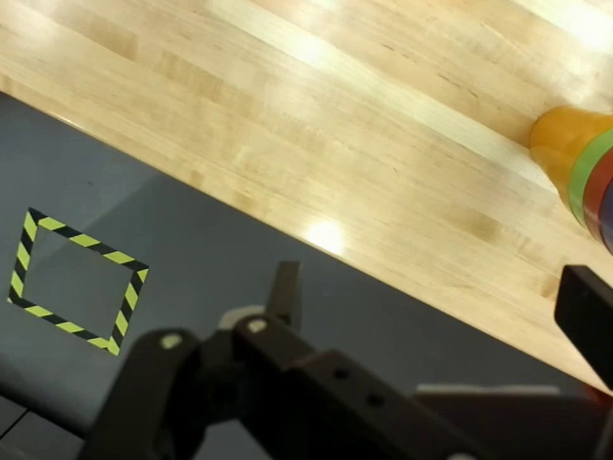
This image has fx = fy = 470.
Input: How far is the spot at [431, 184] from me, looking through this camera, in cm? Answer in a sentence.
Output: From the viewpoint of this photo, the spot at [431, 184] is 48.4 centimeters away.
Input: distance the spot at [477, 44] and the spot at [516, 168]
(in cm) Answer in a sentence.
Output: Measured in 3D, the distance from the spot at [477, 44] to the spot at [516, 168] is 12.7 centimeters.
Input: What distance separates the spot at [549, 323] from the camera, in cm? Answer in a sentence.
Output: The camera sees the spot at [549, 323] at a depth of 51.5 centimeters.
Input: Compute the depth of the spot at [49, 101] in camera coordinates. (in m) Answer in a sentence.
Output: The depth of the spot at [49, 101] is 0.530 meters.
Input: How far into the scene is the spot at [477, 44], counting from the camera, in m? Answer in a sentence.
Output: The distance between the lens and the spot at [477, 44] is 0.425 meters.
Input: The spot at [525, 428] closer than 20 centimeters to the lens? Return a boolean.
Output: True
